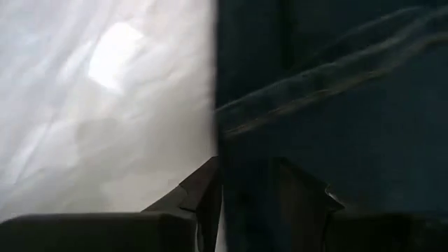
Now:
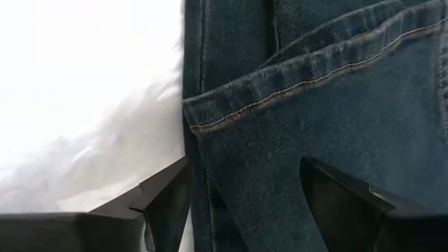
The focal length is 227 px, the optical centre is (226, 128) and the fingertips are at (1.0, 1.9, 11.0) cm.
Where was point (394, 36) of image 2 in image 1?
[414, 41]
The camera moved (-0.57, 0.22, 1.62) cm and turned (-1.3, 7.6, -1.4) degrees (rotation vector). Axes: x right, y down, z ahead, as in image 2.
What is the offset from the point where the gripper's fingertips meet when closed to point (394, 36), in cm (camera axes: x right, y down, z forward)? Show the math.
Same point in image 1: (414, 41)
Lens distortion: small
Without the rotation = (414, 41) rotated by (1.3, -7.6, 1.4) degrees = (371, 47)
Disparity in x = 371 - 394 = -23 px
Pixels from centre = 371 - 226 = 145 px
Depth = (focal length × move right - pixels from centre × move ahead) / disparity = (227 × (-0.57) - 145 × 1.62) / (-23) = (-129.39 - 234.9) / (-23) = -364.29 / (-23) = 15.8 cm
Right of the camera ≈ 11.9 cm
Down from the camera ≈ -6.5 cm
Offset = (right, down, depth) - fingertips = (11.9, -6.5, 15.8) - (1.0, 1.9, 11.0) = (10.9, -8.4, 4.8) cm
Between the fingers? no
